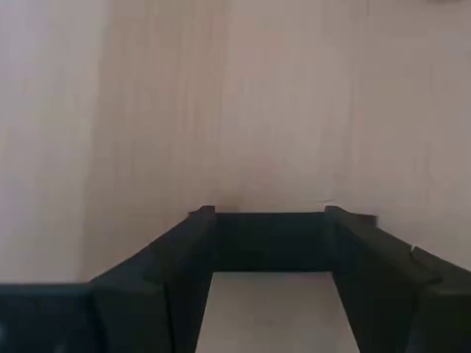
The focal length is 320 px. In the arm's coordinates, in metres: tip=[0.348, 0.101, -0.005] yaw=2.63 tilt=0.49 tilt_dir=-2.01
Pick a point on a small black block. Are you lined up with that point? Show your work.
Small black block: at (270, 243)
Going straight down, the gripper lands at: (268, 230)
Offset right in the image ≈ 0.000 m
Offset up in the image ≈ -0.004 m
Image right, in the arm's axes = (cos(yaw), sin(yaw)) = (cos(2.63), sin(2.63)) = (-0.872, 0.490)
Image up, in the arm's axes = (-sin(yaw), cos(yaw)) = (-0.490, -0.872)
Move = offset right * image right + offset up * image up = 0.000 * (-0.872, 0.490) + (-0.004) * (-0.490, -0.872) = (0.002, 0.003) m
Target = tip + move = (0.348, 0.101) + (0.002, 0.003) = (0.350, 0.104) m
Distance to move = sqrt(0.002^2 + 0.003^2) = 0.004 m
Lined up (within 0.02 m)? 0.004 < 0.02, so yes
